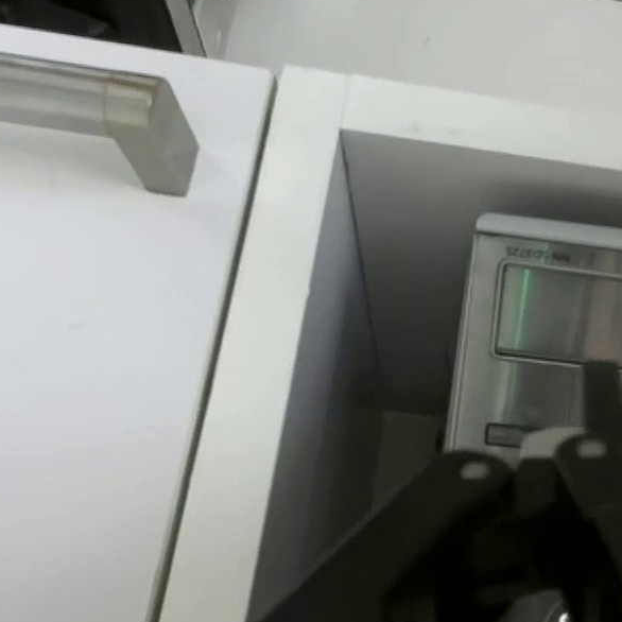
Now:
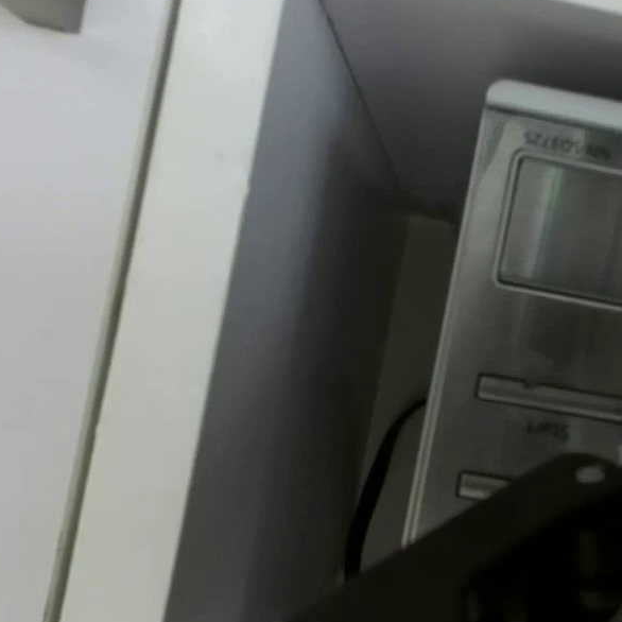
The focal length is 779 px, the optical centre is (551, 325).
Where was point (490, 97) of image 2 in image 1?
[479, 225]
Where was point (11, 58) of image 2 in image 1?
[137, 215]
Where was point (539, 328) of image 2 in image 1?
[530, 387]
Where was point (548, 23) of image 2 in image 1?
[515, 175]
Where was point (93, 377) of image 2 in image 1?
[185, 439]
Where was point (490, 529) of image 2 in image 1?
on the gripper
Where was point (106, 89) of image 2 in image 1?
[204, 231]
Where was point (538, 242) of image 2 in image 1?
[523, 324]
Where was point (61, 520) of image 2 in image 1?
[153, 559]
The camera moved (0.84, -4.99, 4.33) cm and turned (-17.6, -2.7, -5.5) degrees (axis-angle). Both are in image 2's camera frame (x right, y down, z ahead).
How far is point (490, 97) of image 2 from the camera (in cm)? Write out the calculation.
Match in image 1: (479, 225)
Lens distortion: small
With the camera's turn undone = (479, 225) rotated by (17.6, 2.7, 5.5) degrees = (534, -41)
Parallax in y = -41 − 97 = -138 px
Pixels from centre = -41 − 325 = -366 px
Depth = (focal length × move down − pixels from centre × move ahead) / parallax = (779 × (-4.99) − (-366) × 4.33) / (-138) = (-3887.21 − (-1584.78)) / (-138) = -2302.43 / (-138) = 16.7 cm
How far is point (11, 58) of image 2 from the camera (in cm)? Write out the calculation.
Match in image 1: (137, 215)
Lens distortion: small
With the camera's turn undone = (137, 215) rotated by (17.6, 2.7, 5.5) degrees = (168, -85)
Parallax in x = 168 − 11 = 157 px
Pixels from centre = 168 − 551 = -383 px
Depth = (focal length × move right − pixels from centre × move ahead) / parallax = (779 × 0.84 − (-383) × 4.33) / 157 = (654.36 − (-1658.39)) / 157 = 2312.75 / 157 = 14.7 cm
